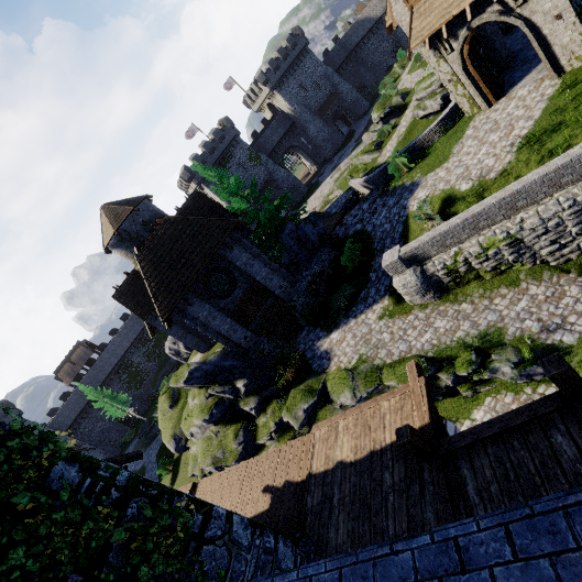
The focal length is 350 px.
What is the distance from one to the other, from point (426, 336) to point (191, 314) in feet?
42.0

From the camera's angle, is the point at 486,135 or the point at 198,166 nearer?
the point at 486,135

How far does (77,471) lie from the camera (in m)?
6.40

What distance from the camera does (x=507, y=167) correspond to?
45.4ft

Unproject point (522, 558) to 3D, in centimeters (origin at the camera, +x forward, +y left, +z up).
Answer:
(202, -140, -162)

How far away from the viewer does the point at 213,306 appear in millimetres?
21241

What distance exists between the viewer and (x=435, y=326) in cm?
1570

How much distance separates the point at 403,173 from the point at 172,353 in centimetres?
3194

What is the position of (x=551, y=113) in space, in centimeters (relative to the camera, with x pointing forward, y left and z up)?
(1327, -1024, 695)

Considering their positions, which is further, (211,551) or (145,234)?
(145,234)

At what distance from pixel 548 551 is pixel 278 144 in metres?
66.3

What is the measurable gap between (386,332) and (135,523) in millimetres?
13524

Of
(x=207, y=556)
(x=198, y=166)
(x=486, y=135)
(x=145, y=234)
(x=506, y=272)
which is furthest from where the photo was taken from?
(x=145, y=234)

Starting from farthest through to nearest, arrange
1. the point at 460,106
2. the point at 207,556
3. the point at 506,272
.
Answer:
the point at 460,106 → the point at 506,272 → the point at 207,556

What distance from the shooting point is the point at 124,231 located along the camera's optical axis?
30.3 meters

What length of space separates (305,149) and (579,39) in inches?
2157

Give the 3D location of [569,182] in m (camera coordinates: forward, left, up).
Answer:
(11.73, -9.73, 3.80)

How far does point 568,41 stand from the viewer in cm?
1307

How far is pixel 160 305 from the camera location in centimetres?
2008

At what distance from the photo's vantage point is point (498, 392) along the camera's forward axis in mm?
12929

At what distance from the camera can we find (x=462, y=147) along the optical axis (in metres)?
17.3

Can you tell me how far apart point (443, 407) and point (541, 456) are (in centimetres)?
935

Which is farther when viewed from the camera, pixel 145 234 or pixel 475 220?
pixel 145 234
